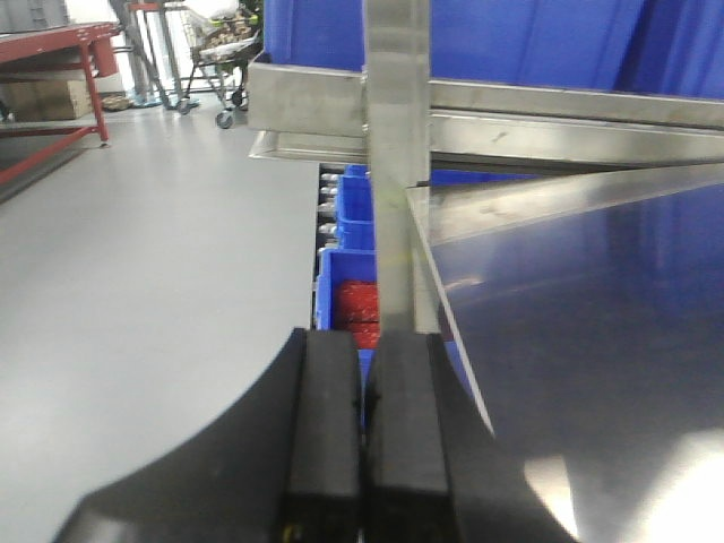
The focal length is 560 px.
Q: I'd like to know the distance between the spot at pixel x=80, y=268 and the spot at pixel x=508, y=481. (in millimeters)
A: approximately 2302 millimetres
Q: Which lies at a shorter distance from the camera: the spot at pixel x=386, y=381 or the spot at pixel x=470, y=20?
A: the spot at pixel x=386, y=381
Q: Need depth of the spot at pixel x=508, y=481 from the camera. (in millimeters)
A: approximately 75 millimetres
